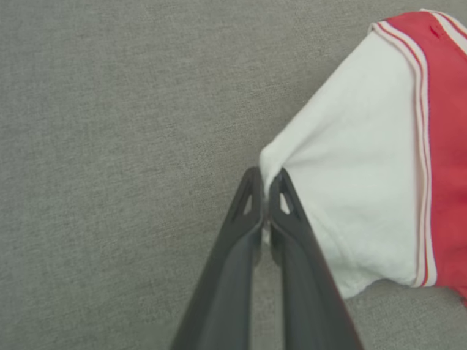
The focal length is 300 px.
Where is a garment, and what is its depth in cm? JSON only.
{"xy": [403, 147], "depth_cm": 16.4}
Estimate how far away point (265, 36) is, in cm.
24.5
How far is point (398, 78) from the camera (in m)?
0.156
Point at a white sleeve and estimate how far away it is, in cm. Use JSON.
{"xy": [345, 150], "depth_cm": 14.3}
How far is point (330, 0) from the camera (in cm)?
27.2
